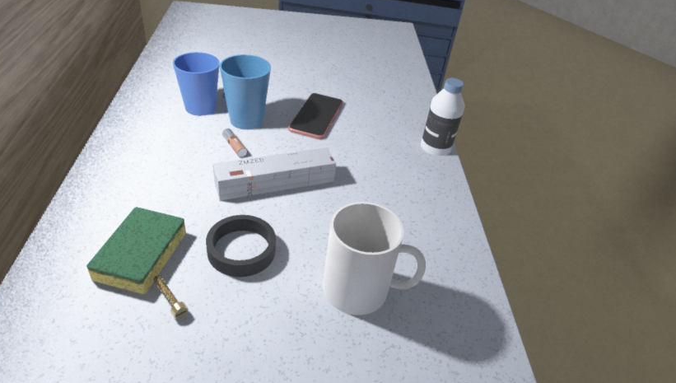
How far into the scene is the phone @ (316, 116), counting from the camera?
~943 millimetres

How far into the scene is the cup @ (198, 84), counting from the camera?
~865 millimetres

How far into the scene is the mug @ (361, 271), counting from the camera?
~566 millimetres

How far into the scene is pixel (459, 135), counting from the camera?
~2330 millimetres

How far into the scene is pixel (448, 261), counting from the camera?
~707 millimetres

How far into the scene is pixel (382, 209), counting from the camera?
~608 millimetres

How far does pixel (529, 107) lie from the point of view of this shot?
~2606 millimetres

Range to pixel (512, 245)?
~1811 millimetres

